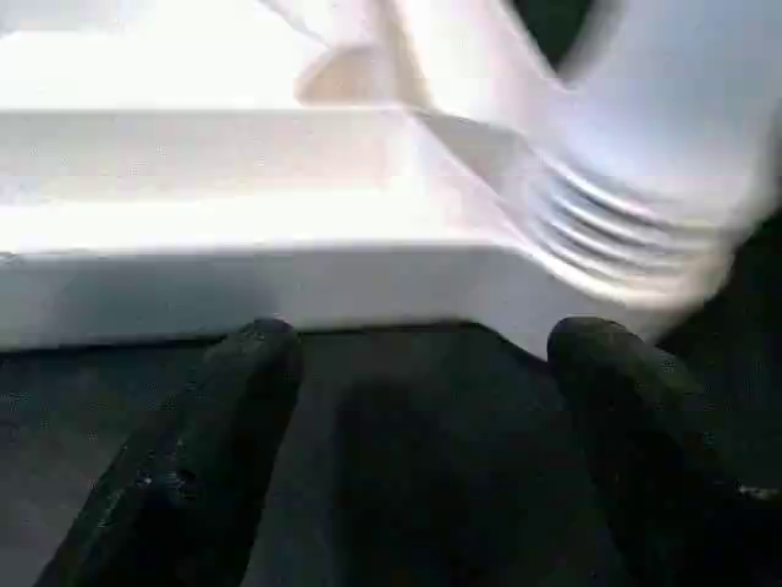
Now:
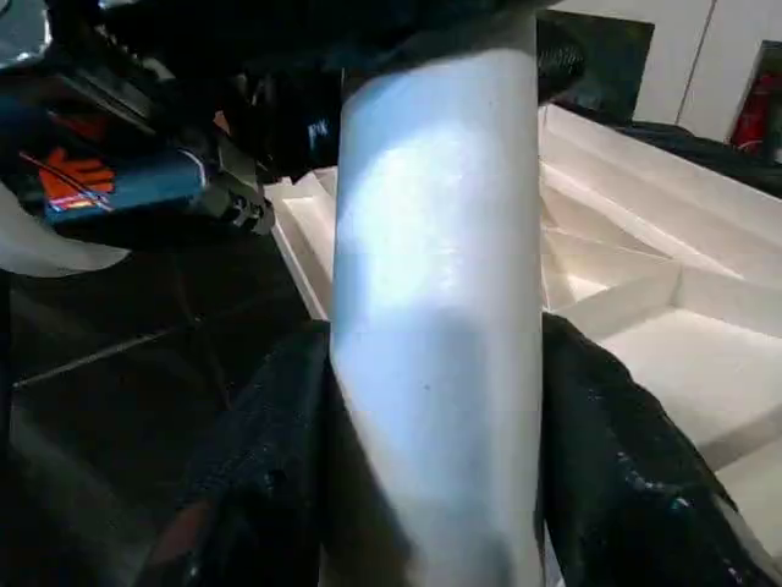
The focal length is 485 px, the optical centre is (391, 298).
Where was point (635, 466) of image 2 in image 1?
on the gripper
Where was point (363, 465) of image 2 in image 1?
moved
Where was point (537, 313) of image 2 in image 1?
moved
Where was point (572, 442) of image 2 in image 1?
on the gripper
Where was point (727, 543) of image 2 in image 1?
on the gripper
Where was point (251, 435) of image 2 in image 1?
on the gripper
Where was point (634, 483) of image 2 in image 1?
on the gripper
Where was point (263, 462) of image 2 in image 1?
on the gripper
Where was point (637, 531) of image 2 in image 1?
on the gripper
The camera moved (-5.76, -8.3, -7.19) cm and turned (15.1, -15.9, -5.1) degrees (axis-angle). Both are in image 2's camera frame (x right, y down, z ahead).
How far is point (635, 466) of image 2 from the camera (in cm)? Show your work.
Same point in image 1: it moves with the camera, so can't triangulate
Depth by eye ≈ 6.1 cm
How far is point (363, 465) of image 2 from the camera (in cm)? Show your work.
Same point in image 1: it moved, so can't triangulate
Depth by eye ≈ 7.7 cm
